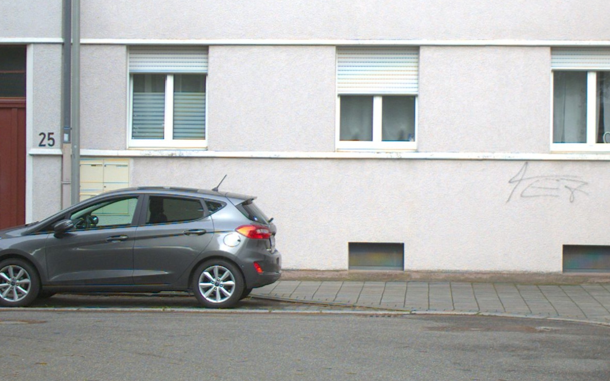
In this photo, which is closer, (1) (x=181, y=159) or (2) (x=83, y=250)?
(2) (x=83, y=250)

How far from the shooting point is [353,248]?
25111mm

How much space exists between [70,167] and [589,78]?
24.9ft

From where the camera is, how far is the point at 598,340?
17168mm

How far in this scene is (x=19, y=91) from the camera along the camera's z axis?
25.7 m

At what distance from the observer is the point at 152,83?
25948mm

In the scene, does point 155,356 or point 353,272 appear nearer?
point 155,356

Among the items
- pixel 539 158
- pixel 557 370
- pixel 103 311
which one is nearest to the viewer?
pixel 557 370

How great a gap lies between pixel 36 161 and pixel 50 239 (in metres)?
4.58

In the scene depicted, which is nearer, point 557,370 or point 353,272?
point 557,370

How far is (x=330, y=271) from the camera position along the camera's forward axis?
2514 cm

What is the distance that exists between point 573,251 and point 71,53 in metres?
7.71

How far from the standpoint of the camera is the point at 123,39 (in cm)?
2535

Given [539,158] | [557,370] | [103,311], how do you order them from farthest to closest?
[539,158] > [103,311] > [557,370]

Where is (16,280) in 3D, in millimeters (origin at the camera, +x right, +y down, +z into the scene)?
(-3602, 1110, 21883)

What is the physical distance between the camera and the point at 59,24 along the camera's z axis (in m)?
25.4

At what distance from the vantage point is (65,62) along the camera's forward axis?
2539cm

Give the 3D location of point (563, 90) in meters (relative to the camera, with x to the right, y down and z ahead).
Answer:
(3.64, -1.41, 24.94)

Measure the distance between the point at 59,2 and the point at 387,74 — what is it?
4.84m

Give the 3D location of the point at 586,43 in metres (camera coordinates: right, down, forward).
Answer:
(3.96, -2.05, 24.85)

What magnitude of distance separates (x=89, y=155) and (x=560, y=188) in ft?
21.7

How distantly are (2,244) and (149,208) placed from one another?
73.9 inches

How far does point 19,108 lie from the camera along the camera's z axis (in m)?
25.6
